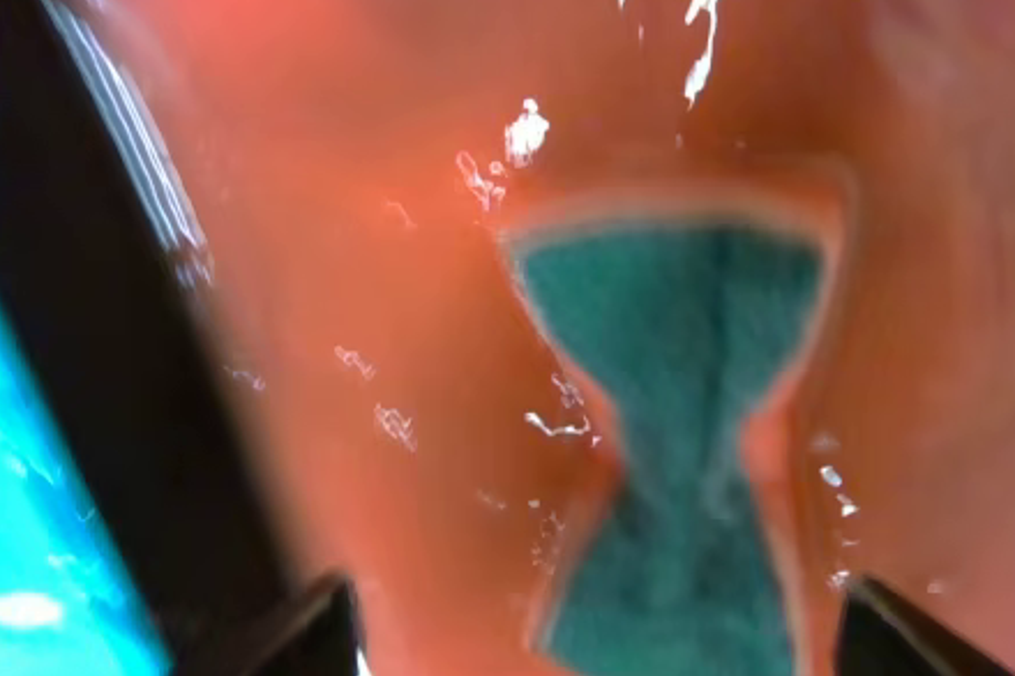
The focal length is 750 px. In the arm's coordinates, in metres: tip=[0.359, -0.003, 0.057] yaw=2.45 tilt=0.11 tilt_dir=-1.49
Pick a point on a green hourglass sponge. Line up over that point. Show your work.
Green hourglass sponge: at (672, 483)
Where the gripper would land: (612, 475)
Offset right in the picture ≈ 0.010 m
Offset up in the picture ≈ 0.000 m
Picture right, in the arm's axes = (cos(yaw), sin(yaw)) = (cos(2.45), sin(2.45)) = (-0.770, 0.638)
Picture up, in the arm's axes = (-sin(yaw), cos(yaw)) = (-0.638, -0.770)
Move = offset right × picture right + offset up × picture up = 0.010 × (-0.770, 0.638) + 0.000 × (-0.638, -0.770) = (-0.008, 0.006) m
Target = tip + move = (0.359, -0.003) + (-0.008, 0.006) = (0.351, 0.003) m
Distance to move = √((-0.008)² + 0.006²) = 0.010 m
Lined up before moving (within 0.02 m)? 0.010 < 0.02, so yes
